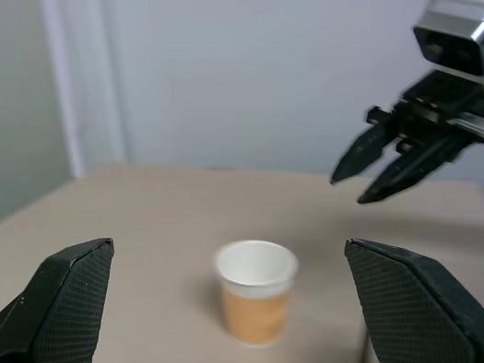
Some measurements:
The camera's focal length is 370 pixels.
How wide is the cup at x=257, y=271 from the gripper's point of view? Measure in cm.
About 6.6 centimetres

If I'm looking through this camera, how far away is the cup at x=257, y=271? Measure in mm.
About 361 millimetres

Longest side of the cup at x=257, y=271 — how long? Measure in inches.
About 3.8 inches

